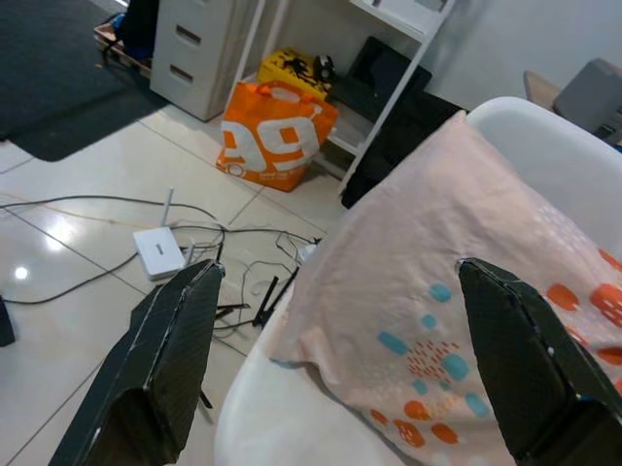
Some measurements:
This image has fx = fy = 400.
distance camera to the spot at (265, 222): 131cm
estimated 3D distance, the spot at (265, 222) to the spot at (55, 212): 59cm
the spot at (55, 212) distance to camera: 105cm
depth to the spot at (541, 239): 40cm
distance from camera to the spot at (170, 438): 7cm
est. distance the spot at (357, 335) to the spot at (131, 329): 45cm
